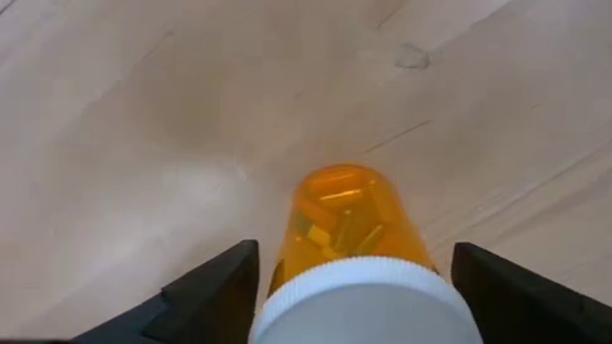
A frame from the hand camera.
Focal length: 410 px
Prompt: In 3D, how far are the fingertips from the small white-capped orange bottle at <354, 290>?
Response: It's 1.6 inches.

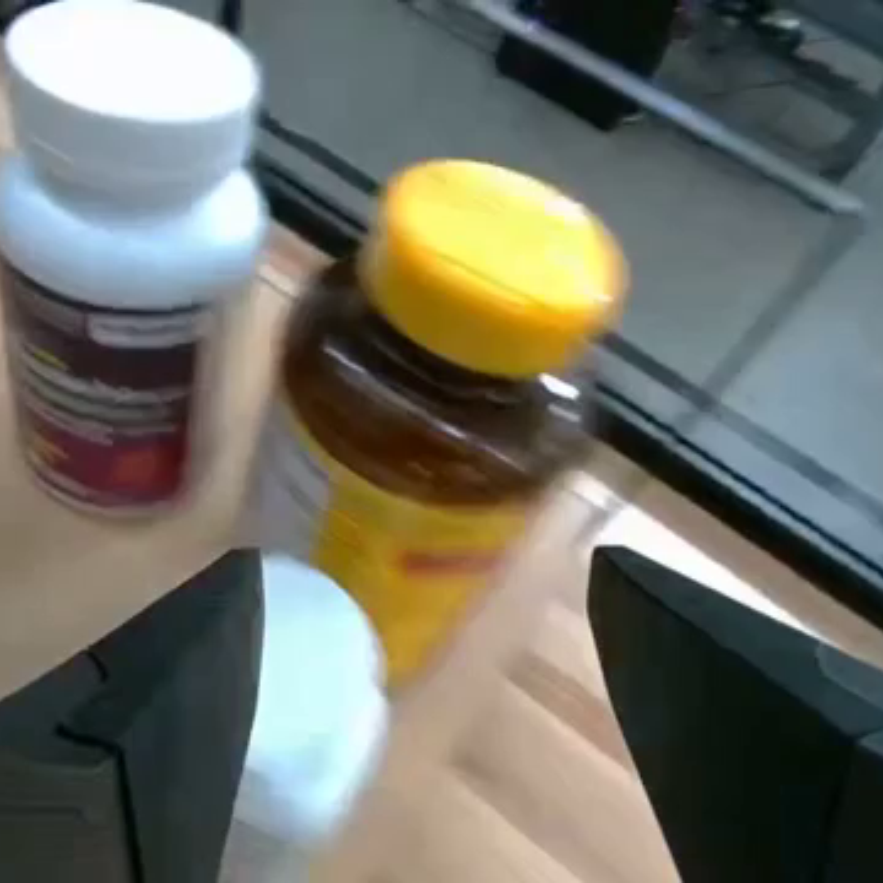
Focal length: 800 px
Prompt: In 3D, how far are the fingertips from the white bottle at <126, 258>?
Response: It's 4.1 inches.

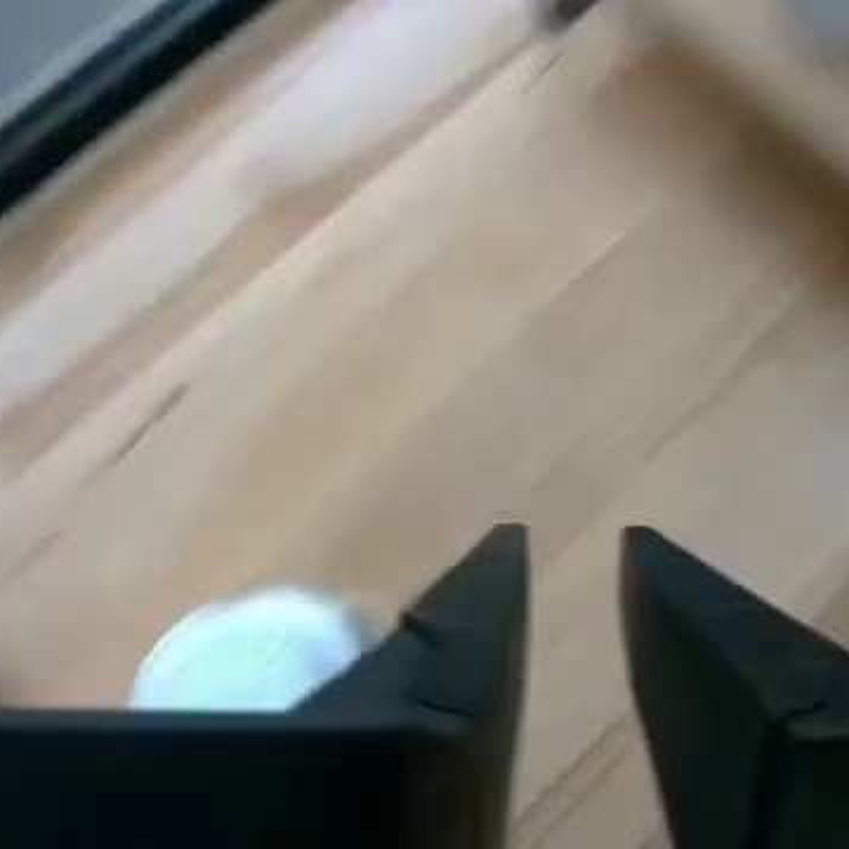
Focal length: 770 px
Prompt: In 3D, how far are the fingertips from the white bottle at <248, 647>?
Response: It's 3.8 inches.

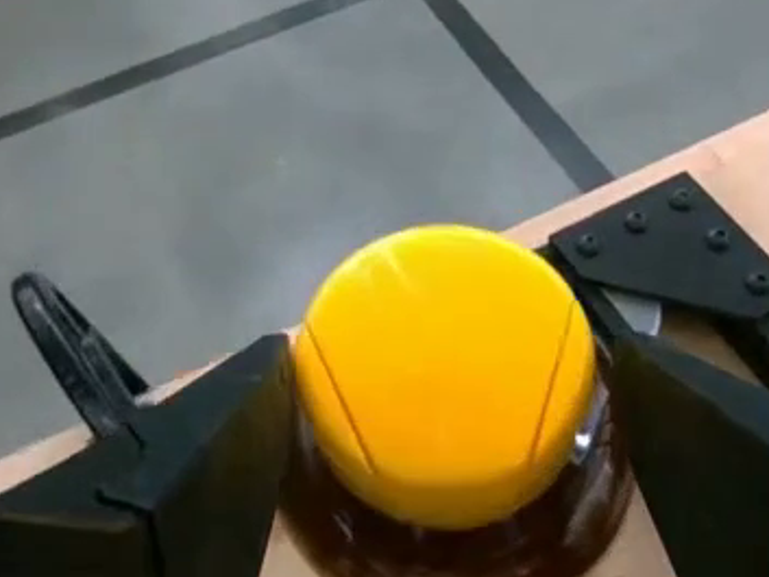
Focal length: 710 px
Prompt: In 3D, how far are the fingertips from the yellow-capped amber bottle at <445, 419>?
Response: It's 0.5 inches.

